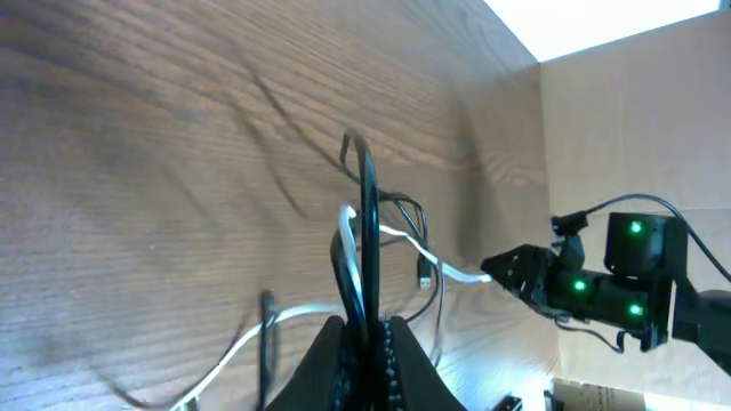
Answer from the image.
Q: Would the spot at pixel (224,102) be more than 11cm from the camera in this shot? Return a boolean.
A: true
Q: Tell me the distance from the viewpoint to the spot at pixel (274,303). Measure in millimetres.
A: 294mm
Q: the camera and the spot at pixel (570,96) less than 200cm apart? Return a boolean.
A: true
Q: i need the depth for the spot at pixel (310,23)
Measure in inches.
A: 13.6in
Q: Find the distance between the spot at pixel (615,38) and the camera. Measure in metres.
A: 0.871m
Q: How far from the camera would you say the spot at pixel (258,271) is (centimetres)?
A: 28.5cm
